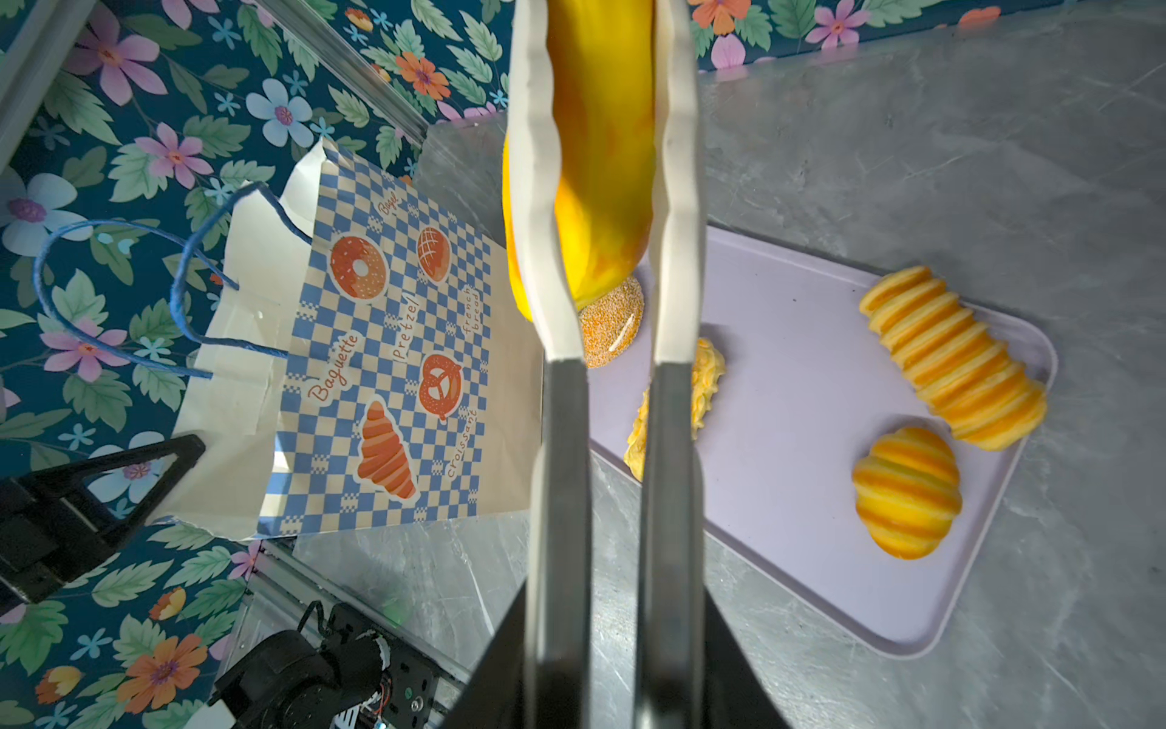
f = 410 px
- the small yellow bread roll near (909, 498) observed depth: 295 mm
